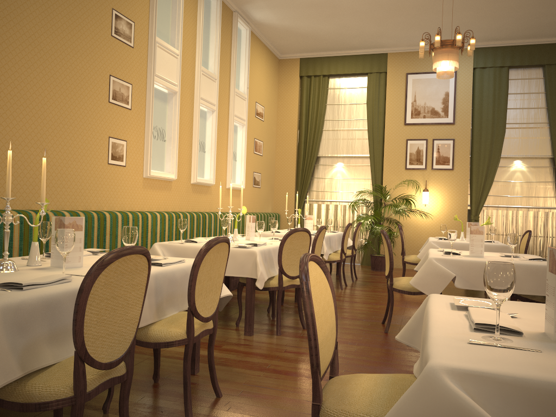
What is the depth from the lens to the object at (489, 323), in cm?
161.1
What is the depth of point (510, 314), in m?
1.758
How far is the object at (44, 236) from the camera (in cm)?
293.1
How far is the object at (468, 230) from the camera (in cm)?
681.7
